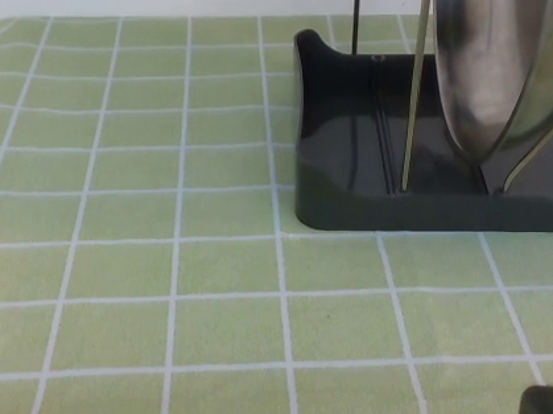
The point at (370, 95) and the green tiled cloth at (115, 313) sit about 241 mm from each other.
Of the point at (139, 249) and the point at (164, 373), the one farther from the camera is the point at (139, 249).
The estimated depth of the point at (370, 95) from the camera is 518 mm.
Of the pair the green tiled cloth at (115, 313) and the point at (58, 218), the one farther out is the point at (58, 218).
